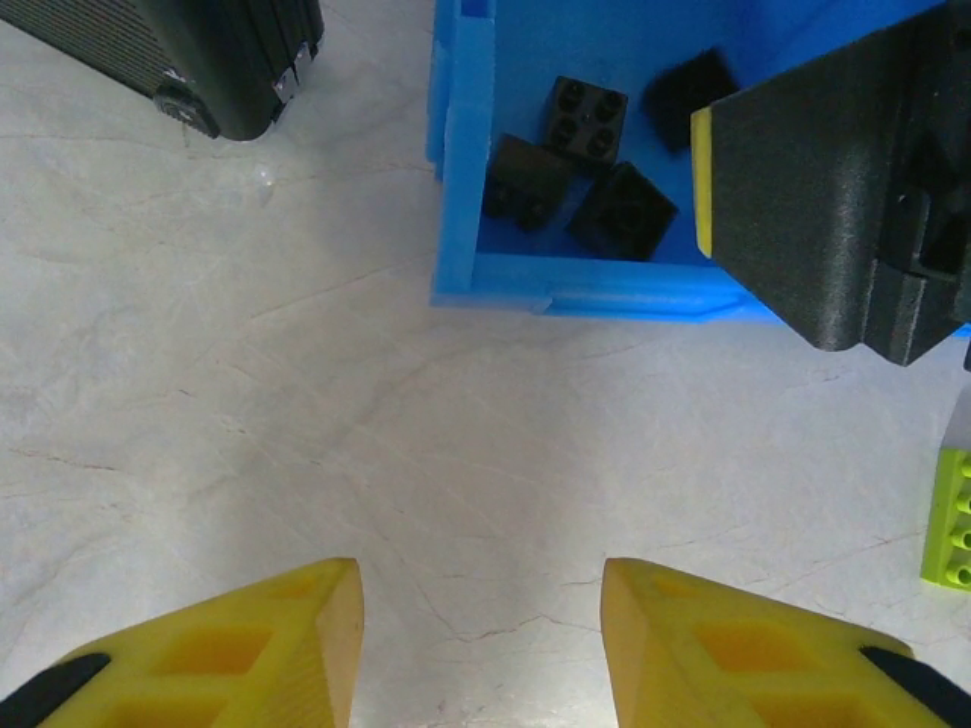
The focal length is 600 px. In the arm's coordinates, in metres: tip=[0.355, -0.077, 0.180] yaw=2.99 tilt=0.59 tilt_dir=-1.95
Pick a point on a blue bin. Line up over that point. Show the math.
Blue bin: at (504, 102)
Spot straight below the gripper: (422, 495)
Error right in the image ≈ 0.036 m
Error up in the image ≈ 0.171 m
Image right, in the arm's axes = (cos(yaw), sin(yaw)) = (cos(2.99), sin(2.99)) = (-0.989, 0.151)
Image up, in the arm's axes = (-sin(yaw), cos(yaw)) = (-0.151, -0.989)
Move = error right × image right + error up × image up = 0.036 × (-0.989, 0.151) + 0.171 × (-0.151, -0.989) = (-0.061, -0.164) m
Target = tip + move = (0.355, -0.077) + (-0.061, -0.164) = (0.294, -0.241) m
Distance to move = √((-0.061)² + (-0.164)²) = 0.175 m
Lined up to begin with (within 0.02 m)? 0.175 ≥ 0.02, so no
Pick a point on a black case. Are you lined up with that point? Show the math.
Black case: at (220, 64)
Spot straight below the gripper: (422, 495)
Error right in the image ≈ -0.067 m
Error up in the image ≈ 0.140 m
Image right, in the arm's axes = (cos(yaw), sin(yaw)) = (cos(2.99), sin(2.99)) = (-0.989, 0.151)
Image up, in the arm's axes = (-sin(yaw), cos(yaw)) = (-0.151, -0.989)
Move = error right × image right + error up × image up = -0.067 × (-0.989, 0.151) + 0.140 × (-0.151, -0.989) = (0.045, -0.149) m
Target = tip + move = (0.355, -0.077) + (0.045, -0.149) = (0.400, -0.226) m
Distance to move = √(0.045² + (-0.149)²) = 0.156 m
Lined up (within 0.02 m)? 0.156 ≥ 0.02, so no
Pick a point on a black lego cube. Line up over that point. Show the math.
Black lego cube: at (622, 220)
Spot straight below the gripper: (422, 495)
Error right in the image ≈ 0.081 m
Error up in the image ≈ 0.113 m
Image right, in the arm's axes = (cos(yaw), sin(yaw)) = (cos(2.99), sin(2.99)) = (-0.989, 0.151)
Image up, in the arm's axes = (-sin(yaw), cos(yaw)) = (-0.151, -0.989)
Move = error right × image right + error up × image up = 0.081 × (-0.989, 0.151) + 0.113 × (-0.151, -0.989) = (-0.097, -0.100) m
Target = tip + move = (0.355, -0.077) + (-0.097, -0.100) = (0.258, -0.177) m
Distance to move = √((-0.097)² + (-0.100)²) = 0.139 m
Lined up to begin with (within 0.02 m)? 0.139 ≥ 0.02, so no
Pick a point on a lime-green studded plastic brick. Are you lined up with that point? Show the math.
Lime-green studded plastic brick: at (945, 567)
Spot straight below the gripper: (422, 495)
Error right in the image ≈ 0.237 m
Error up in the image ≈ -0.038 m
Image right, in the arm's axes = (cos(yaw), sin(yaw)) = (cos(2.99), sin(2.99)) = (-0.989, 0.151)
Image up, in the arm's axes = (-sin(yaw), cos(yaw)) = (-0.151, -0.989)
Move = error right × image right + error up × image up = 0.237 × (-0.989, 0.151) + (-0.038) × (-0.151, -0.989) = (-0.229, 0.073) m
Target = tip + move = (0.355, -0.077) + (-0.229, 0.073) = (0.126, -0.004) m
Distance to move = √((-0.229)² + 0.073²) = 0.240 m
Lined up (within 0.02 m)? 0.240 ≥ 0.02, so no
